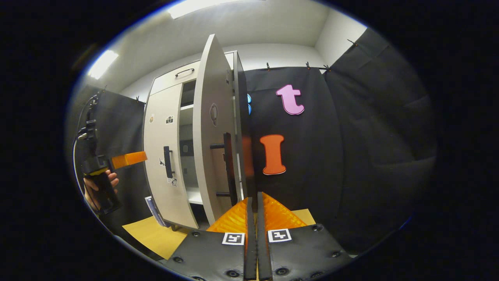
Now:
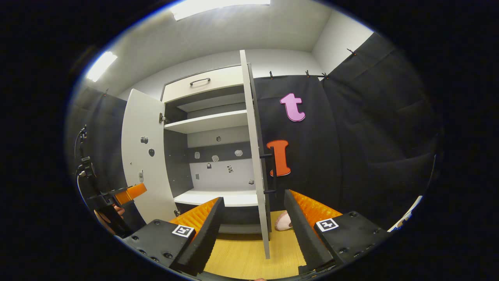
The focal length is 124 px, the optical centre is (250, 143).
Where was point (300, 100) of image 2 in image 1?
[298, 92]
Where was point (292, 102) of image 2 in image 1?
[289, 94]
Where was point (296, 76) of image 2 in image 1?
[295, 68]
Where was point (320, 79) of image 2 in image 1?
[322, 71]
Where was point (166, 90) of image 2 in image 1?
[154, 83]
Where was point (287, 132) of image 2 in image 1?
[283, 126]
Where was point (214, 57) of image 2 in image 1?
hidden
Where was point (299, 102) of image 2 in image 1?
[297, 94]
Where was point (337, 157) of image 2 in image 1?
[339, 155]
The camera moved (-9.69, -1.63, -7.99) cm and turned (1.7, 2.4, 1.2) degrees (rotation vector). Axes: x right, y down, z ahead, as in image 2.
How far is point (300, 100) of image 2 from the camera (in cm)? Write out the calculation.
In image 1: (298, 92)
Lens distortion: too large to triangulate
Depth ≈ 96.7 cm
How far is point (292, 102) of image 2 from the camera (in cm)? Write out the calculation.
In image 1: (289, 94)
Lens distortion: too large to triangulate
Depth ≈ 97.3 cm
